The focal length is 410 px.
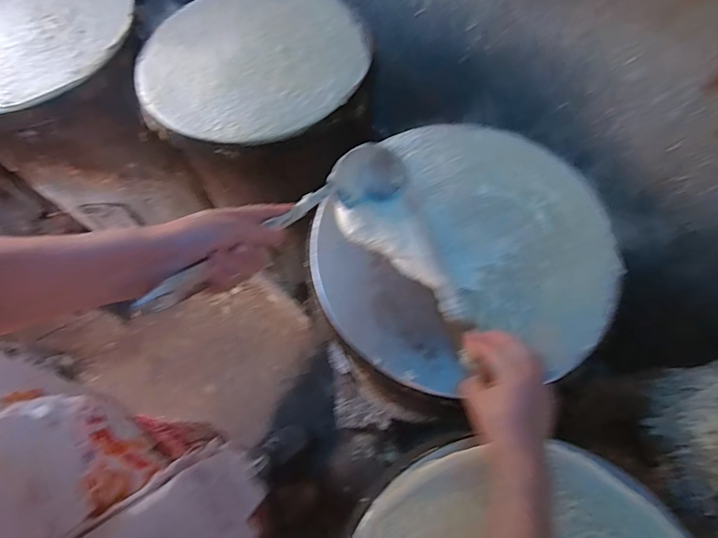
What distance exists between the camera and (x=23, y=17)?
0.687 meters

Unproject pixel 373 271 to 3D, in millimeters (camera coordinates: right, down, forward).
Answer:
(18, 3, 510)

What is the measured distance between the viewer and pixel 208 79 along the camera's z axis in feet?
2.098

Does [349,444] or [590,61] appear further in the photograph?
[349,444]

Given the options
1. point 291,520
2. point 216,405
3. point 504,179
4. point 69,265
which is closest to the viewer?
point 69,265

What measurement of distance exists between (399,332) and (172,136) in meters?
0.442

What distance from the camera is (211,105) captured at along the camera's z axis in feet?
2.022

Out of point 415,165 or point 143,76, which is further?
point 143,76

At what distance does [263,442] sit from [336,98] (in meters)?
0.970

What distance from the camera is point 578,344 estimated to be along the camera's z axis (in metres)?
0.472

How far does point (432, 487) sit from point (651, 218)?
0.701 meters

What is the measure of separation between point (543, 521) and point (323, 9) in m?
0.763

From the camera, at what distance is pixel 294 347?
1.296 metres

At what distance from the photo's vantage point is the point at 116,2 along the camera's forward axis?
70.8 centimetres

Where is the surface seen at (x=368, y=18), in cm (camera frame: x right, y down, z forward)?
(1.9, -51.8, 85.7)

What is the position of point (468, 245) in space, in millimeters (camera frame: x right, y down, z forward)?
(136, -29, 514)

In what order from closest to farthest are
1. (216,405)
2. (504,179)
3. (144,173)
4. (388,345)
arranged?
1. (388,345)
2. (504,179)
3. (144,173)
4. (216,405)

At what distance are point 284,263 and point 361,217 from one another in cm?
44.4

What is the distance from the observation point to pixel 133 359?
1314 millimetres

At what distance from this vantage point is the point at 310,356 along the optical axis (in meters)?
1.277

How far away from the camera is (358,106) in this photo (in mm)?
637

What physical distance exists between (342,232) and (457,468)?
0.295 metres
